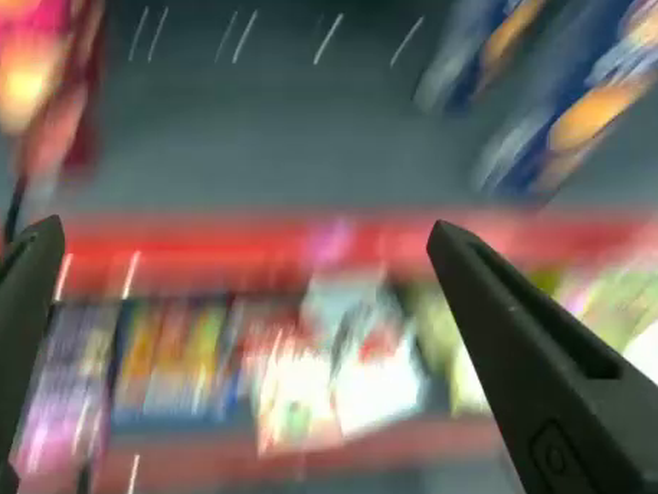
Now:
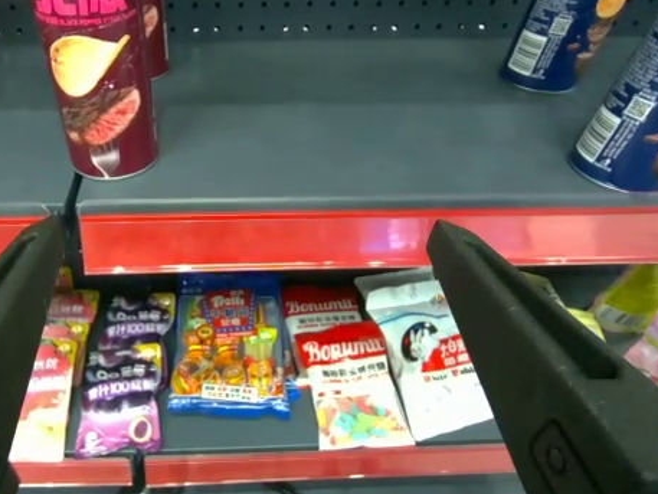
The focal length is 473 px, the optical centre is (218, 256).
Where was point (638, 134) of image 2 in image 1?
[523, 158]
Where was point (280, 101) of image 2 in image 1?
[216, 118]
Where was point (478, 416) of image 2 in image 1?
[403, 407]
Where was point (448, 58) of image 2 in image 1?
[370, 79]
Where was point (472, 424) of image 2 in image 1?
[398, 414]
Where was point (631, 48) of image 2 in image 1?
[522, 76]
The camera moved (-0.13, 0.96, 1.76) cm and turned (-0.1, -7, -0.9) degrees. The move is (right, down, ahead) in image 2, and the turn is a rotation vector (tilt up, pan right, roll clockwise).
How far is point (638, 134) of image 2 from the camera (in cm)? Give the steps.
Match in image 1: (523, 158)
Lens distortion: small
Corrected for the turn = (523, 158) rotated by (0.1, 7, 0.9) degrees = (614, 154)
Disparity in x = 614 - 638 = -24 px
Pixels from centre = 614 - 218 = 396 px
Depth = (focal length * move right - pixels from centre * move ahead) / disparity = (473 * (-0.13) - 396 * 1.76) / (-24) = (-61.49 - 696.96) / (-24) = -758.45 / (-24) = 31.6 cm
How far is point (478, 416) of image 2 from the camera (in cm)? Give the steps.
Match in image 1: (403, 407)
Lens distortion: small
Corrected for the turn = (403, 407) rotated by (0.1, 7, 0.9) degrees = (471, 418)
Disparity in x = 471 - 478 = -7 px, too small to triangulate
Depth ~ 64.4 cm
